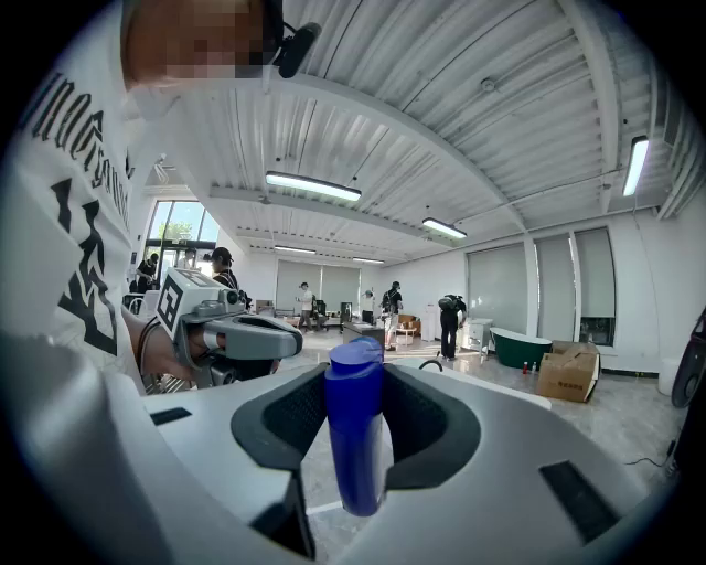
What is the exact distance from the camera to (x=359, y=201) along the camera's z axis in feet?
8.987

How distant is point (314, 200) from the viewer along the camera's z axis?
8.901ft

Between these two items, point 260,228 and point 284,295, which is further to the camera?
point 284,295

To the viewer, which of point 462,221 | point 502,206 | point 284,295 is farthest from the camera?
point 284,295

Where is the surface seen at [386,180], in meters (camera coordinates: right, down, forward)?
(0.438, -1.449, 2.140)

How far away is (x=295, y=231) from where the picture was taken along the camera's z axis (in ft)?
13.534

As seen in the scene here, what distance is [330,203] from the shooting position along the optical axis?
282.8cm

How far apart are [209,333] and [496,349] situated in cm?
413.9

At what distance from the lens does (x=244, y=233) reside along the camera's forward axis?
3.875m

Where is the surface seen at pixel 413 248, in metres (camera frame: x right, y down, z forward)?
(1.872, -1.077, 5.224)

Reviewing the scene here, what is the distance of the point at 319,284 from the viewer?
586.2cm

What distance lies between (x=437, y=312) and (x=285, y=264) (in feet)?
17.043

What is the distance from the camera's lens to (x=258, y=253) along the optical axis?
5347 mm

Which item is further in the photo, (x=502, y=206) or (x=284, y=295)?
(x=284, y=295)

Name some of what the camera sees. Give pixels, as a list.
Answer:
- blue plastic bottle (356, 430)

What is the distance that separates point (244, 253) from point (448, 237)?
257.06 inches

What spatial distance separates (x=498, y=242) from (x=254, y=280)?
24.289ft

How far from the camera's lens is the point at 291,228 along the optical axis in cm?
396.8
